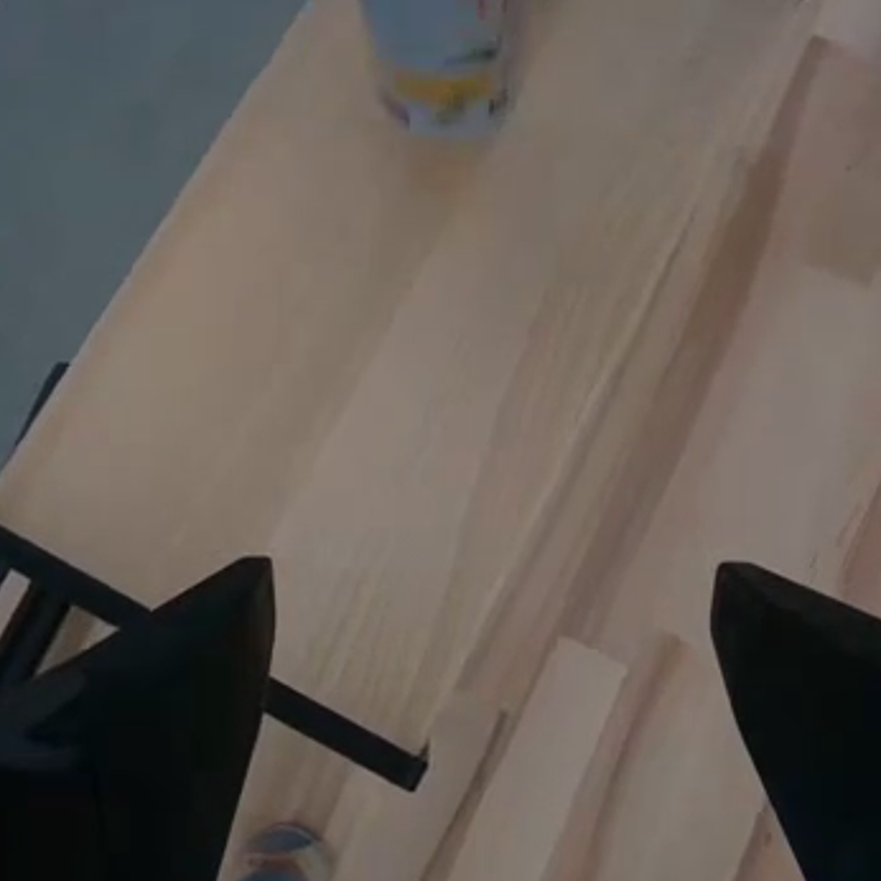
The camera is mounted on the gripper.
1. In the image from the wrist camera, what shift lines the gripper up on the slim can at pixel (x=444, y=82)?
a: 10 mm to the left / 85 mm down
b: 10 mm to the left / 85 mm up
b: 10 mm to the left / 85 mm up
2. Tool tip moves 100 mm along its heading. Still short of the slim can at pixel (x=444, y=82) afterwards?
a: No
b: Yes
b: Yes
